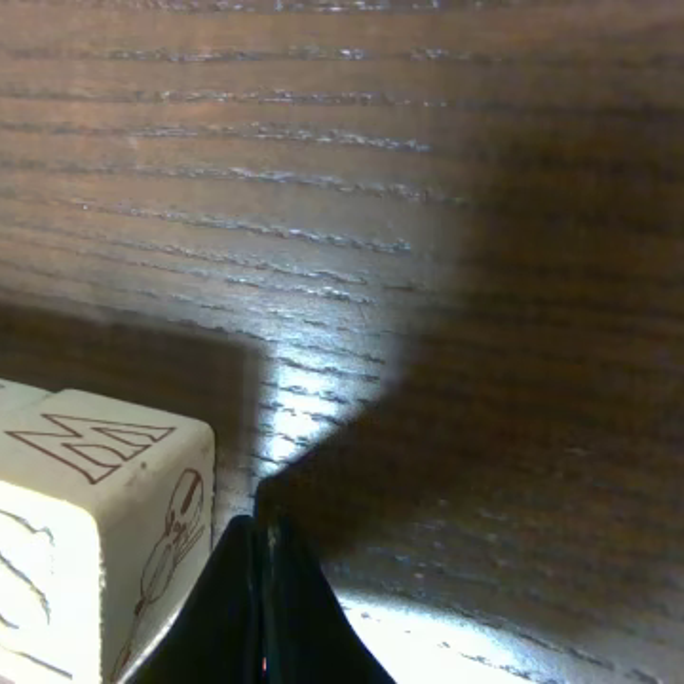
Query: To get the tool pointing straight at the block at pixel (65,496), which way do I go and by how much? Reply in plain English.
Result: To aim the arm at the block at pixel (65,496), jog it 0.022m left and 0.023m up.
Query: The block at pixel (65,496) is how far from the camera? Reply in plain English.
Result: The block at pixel (65,496) lies at roughly 0.074m from the camera.
